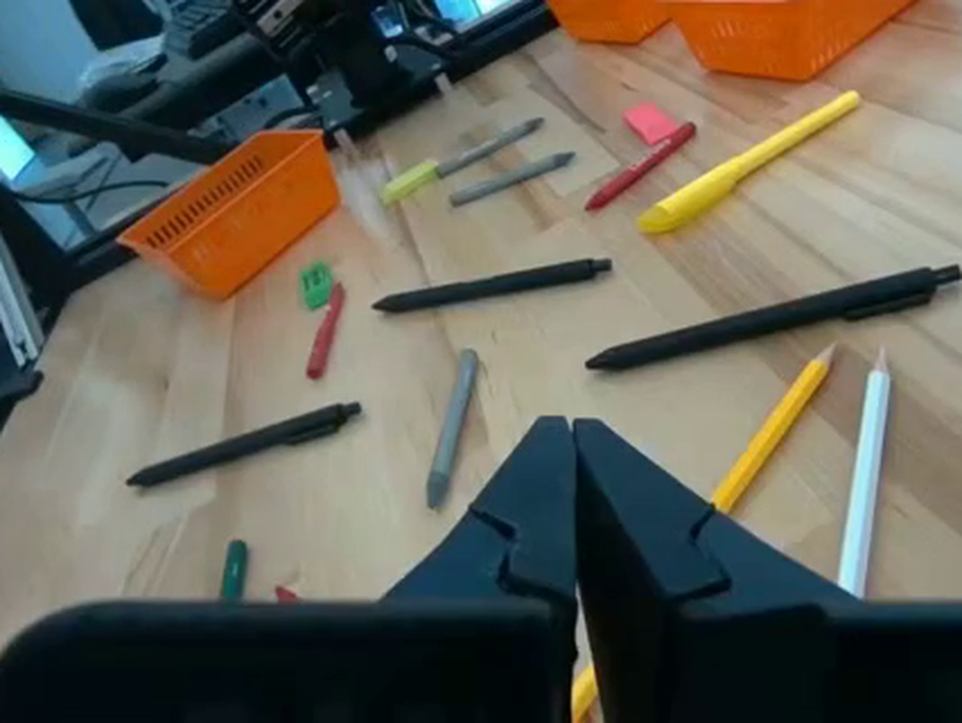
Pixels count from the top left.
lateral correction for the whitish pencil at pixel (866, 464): Right.
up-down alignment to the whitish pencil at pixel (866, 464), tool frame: Down by 2.6 inches.
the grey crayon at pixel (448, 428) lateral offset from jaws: Left by 1.4 inches.
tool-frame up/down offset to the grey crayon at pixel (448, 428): Down by 4.0 inches.
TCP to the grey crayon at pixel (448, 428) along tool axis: 7.4 inches.
